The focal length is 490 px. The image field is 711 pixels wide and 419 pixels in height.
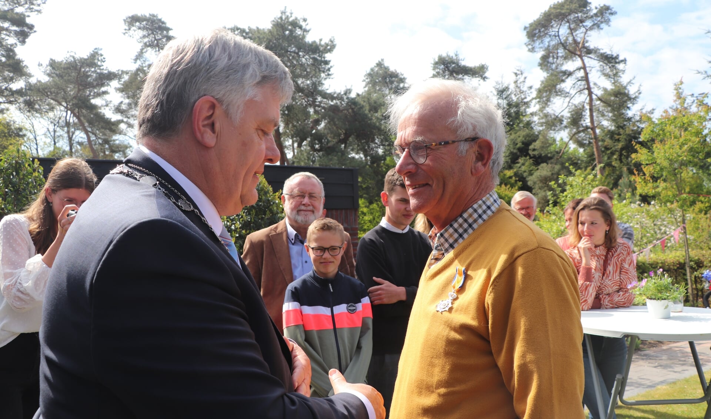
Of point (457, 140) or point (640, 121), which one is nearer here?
point (457, 140)

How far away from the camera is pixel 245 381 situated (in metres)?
1.03

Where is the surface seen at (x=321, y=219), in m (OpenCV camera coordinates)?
(-0.26, 0.08, 3.80)

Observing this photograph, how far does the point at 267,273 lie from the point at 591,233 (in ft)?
9.46

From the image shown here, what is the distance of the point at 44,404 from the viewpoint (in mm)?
1071

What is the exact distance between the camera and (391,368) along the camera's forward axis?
3.90 metres

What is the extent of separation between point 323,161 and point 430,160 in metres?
20.3

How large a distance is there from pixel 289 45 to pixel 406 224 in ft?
63.4

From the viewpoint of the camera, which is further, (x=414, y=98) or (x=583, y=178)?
(x=583, y=178)

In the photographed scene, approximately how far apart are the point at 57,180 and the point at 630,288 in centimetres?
463

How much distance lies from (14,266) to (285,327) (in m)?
1.69

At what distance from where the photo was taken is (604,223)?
4.39 m

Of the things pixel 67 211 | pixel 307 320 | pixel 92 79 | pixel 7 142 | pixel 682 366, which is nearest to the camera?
pixel 67 211

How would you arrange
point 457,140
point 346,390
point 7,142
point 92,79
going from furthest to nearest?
point 92,79
point 7,142
point 457,140
point 346,390

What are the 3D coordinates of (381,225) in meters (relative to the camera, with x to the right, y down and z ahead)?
(0.23, 0.14, 4.18)

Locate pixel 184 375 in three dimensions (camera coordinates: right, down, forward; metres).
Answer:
(-0.34, 0.33, 0.96)

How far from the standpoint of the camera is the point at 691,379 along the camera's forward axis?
5723mm

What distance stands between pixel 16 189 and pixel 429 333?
427 cm

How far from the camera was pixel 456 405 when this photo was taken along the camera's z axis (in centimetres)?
160

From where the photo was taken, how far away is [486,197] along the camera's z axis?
1888 mm

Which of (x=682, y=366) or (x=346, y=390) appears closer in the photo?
(x=346, y=390)

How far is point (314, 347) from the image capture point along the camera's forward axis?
11.4ft

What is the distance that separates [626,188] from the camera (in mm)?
26453
